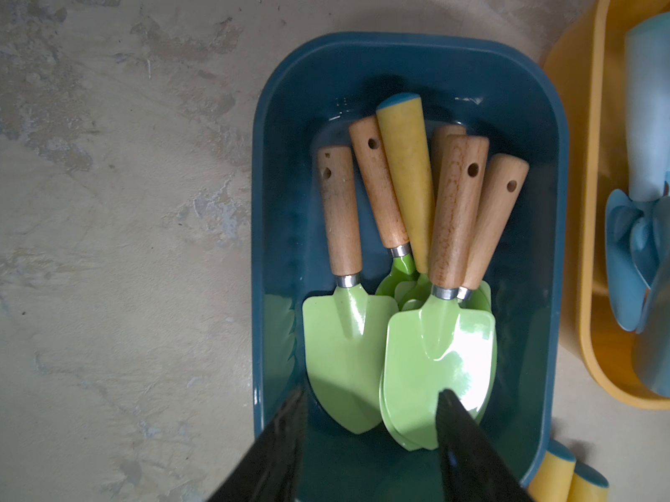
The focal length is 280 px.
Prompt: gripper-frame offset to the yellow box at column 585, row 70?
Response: 4.5 inches right, then 3.9 inches up, then 4.6 inches forward

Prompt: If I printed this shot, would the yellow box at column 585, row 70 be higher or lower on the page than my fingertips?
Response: higher

